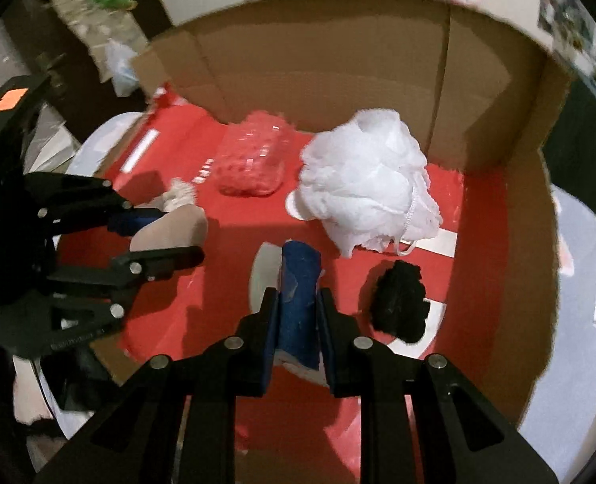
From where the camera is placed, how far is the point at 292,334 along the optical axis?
0.364 feet

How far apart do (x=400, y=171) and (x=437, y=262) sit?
7.3 centimetres

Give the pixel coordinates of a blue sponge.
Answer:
(299, 293)

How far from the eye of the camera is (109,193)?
0.423 feet

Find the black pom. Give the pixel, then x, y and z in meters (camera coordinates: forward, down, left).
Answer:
(398, 304), at (0.115, 0.032, -0.052)

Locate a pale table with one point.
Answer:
(576, 337)

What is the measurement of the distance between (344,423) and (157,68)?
365mm

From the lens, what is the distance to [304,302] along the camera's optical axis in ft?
0.401

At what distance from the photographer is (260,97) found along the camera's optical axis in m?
0.203

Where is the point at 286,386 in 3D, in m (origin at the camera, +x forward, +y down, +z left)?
(0.135, 0.091, 0.007)

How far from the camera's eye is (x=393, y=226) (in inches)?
4.97

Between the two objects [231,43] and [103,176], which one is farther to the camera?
[103,176]

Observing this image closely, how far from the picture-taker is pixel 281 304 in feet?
0.402

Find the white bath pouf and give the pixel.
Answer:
(365, 186)

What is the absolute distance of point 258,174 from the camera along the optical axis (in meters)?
0.169

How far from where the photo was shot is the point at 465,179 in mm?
169

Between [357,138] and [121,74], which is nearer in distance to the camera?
[357,138]

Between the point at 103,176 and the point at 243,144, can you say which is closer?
the point at 243,144

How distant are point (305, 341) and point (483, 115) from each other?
0.184m

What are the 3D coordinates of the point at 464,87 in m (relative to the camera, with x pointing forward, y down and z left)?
(0.109, -0.100, -0.110)

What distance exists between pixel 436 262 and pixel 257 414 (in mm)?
157
